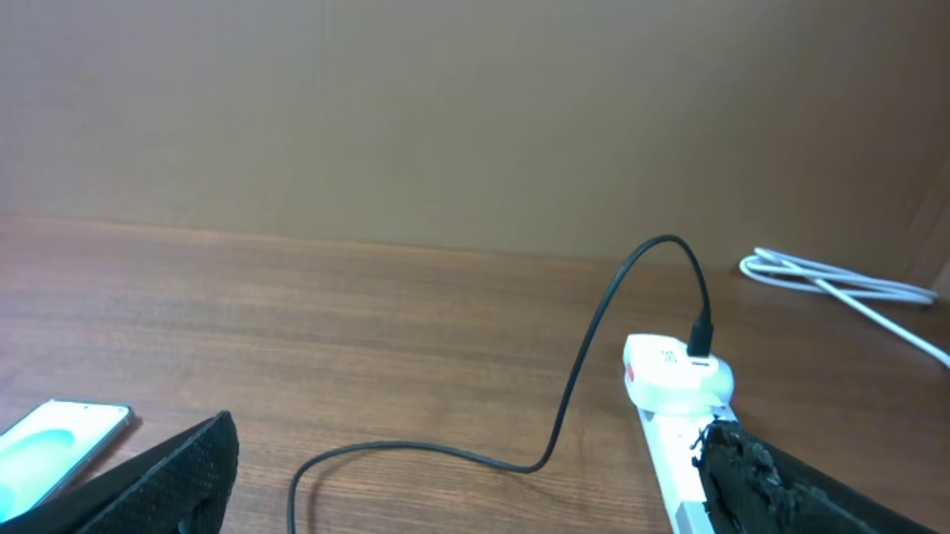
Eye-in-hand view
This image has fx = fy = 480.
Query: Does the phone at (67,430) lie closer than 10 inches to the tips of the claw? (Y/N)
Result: N
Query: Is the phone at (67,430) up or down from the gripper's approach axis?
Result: down
